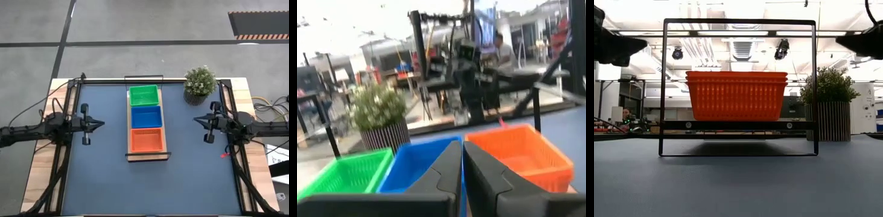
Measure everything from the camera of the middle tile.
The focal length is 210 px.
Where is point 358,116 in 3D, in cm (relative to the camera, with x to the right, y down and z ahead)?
(-21.8, 2.1, 55.0)

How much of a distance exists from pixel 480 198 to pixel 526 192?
2.0 centimetres

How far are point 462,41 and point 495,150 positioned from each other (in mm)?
300

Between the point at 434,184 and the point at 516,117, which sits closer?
the point at 434,184

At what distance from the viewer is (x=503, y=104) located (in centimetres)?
70.2

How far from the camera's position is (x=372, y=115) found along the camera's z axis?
54.0 cm

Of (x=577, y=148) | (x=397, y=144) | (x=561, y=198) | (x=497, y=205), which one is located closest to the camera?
(x=561, y=198)

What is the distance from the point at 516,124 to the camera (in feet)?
1.852

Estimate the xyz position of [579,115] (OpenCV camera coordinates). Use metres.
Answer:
(0.340, 0.018, 0.515)

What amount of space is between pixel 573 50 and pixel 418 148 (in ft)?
1.972

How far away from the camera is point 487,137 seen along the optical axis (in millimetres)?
378

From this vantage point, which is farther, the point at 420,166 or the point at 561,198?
the point at 420,166

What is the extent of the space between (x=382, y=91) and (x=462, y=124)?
25.2 cm

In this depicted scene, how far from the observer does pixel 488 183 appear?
63 millimetres

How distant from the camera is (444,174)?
6.7 cm

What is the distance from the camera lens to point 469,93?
2.317 feet

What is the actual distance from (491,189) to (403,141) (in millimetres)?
551

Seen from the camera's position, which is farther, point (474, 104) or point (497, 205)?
point (474, 104)

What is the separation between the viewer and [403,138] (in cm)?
59.4

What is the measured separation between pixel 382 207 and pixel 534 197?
0.091 feet

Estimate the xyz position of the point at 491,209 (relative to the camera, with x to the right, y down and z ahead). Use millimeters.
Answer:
(15, 30, 62)

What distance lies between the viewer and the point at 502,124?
575 millimetres

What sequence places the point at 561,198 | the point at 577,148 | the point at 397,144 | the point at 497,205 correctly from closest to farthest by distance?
the point at 561,198 < the point at 497,205 < the point at 577,148 < the point at 397,144
